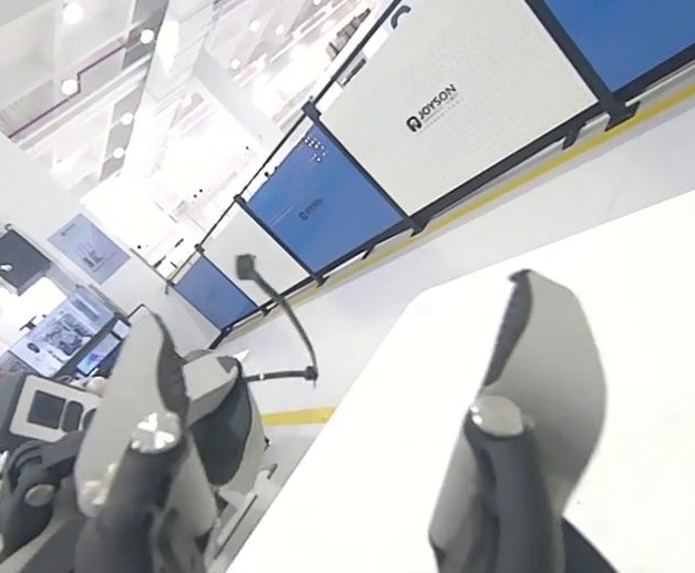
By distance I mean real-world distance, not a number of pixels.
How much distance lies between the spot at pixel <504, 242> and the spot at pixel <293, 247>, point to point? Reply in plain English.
The estimated distance from the spot at pixel <293, 247> to the spot at pixel <504, 242> is 7.3ft.
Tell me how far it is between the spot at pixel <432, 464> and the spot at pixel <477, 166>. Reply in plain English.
The spot at pixel <432, 464> and the spot at pixel <477, 166> are 8.6ft apart.
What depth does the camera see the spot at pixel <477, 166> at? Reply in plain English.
The spot at pixel <477, 166> lies at roughly 9.3ft from the camera.
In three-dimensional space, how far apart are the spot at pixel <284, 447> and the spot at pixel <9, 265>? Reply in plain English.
The vector from the spot at pixel <284, 447> to the spot at pixel <9, 265> has a length of 13.5ft.
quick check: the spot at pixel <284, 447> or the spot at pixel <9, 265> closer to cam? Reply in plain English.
Of the spot at pixel <284, 447> and the spot at pixel <9, 265>, the lower depth value goes to the spot at pixel <284, 447>.
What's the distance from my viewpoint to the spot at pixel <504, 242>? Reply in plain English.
The distance from the camera to the spot at pixel <504, 242> is 7.3ft.
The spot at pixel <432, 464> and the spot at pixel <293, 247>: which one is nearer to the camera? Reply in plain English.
From the camera's viewpoint, the closer of the spot at pixel <432, 464> and the spot at pixel <293, 247> is the spot at pixel <432, 464>.
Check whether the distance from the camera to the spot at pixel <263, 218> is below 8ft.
Nope.
